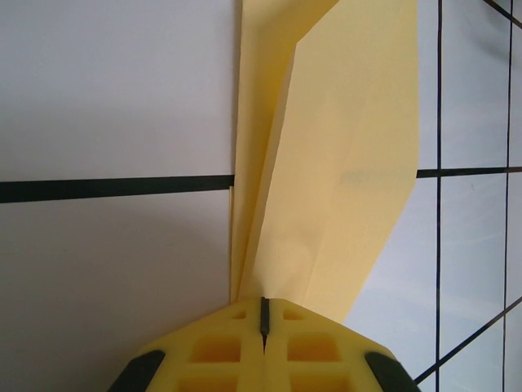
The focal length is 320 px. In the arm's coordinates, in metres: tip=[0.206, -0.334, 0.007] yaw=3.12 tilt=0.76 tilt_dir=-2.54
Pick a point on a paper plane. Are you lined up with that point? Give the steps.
Paper plane: pixel (326, 163)
Where the gripper would land if lowered vertically: (257, 312)
Offset right in the picture: about 0.022 m
Offset up in the picture: about 0.044 m
Picture right, in the arm's axes = (cos(yaw), sin(yaw)) = (cos(3.12), sin(3.12)) = (-1.000, 0.022)
Picture up, in the arm's axes = (-sin(yaw), cos(yaw)) = (-0.022, -1.000)
Move = offset right * picture right + offset up * picture up = 0.022 * (-1.000, 0.022) + 0.044 * (-0.022, -1.000) = (-0.023, -0.044) m
Goal = tip + move = (0.206, -0.334) + (-0.023, -0.044) = (0.183, -0.378) m
Distance to move = sqrt((-0.023)^2 + (-0.044)^2) = 0.050 m
Lined up (within 0.02 m)? 0.050 >= 0.02, so no
